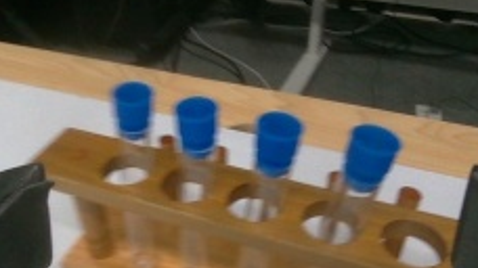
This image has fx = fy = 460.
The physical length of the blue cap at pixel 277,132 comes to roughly 2.2 cm.
